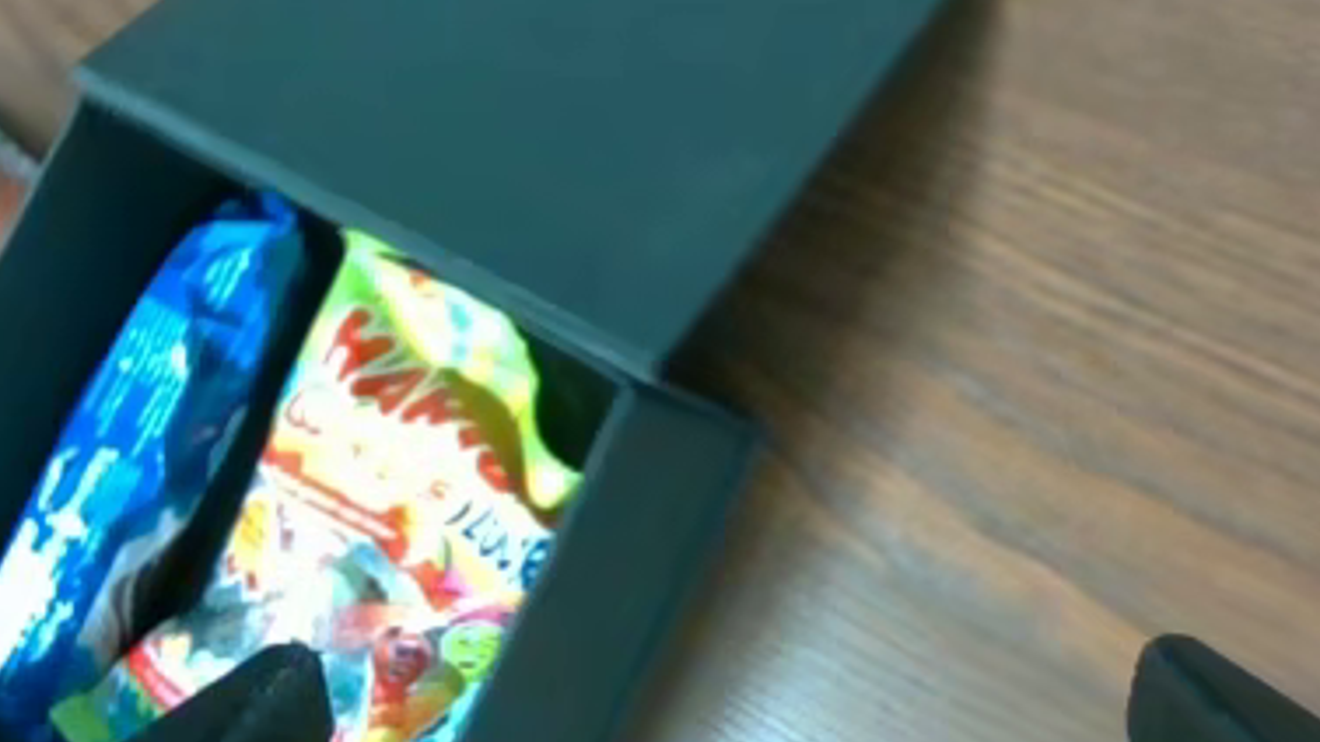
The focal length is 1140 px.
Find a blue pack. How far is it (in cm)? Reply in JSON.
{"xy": [152, 425], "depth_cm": 32.9}
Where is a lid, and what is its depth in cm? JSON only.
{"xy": [540, 50], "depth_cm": 29.6}
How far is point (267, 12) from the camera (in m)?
0.32
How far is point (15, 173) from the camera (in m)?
0.40
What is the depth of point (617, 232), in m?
0.26
